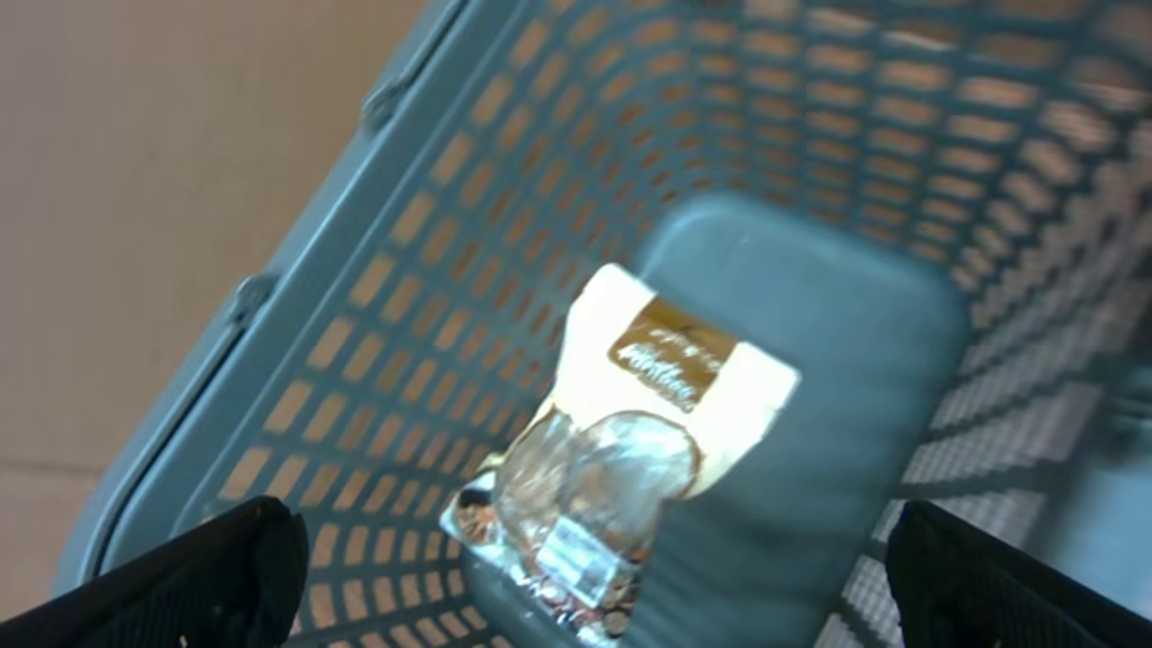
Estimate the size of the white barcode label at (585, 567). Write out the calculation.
True size ≈ 4.9 cm
Edge pixels: (548, 539), (608, 584)
Apparent size = √((608 - 548)² + (584 - 539)²) = 75 px
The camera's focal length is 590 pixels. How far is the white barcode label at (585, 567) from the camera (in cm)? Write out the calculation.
Depth = focal length × true size / apparent size = 590 × 4.9 / 75 = 38.5 cm
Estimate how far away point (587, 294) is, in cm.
41.6
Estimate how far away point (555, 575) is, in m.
0.389
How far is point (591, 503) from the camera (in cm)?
39.1
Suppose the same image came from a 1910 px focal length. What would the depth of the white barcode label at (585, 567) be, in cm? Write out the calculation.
Depth = focal length × true size / apparent size = 1910 × 4.9 / 75 = 124.8 cm
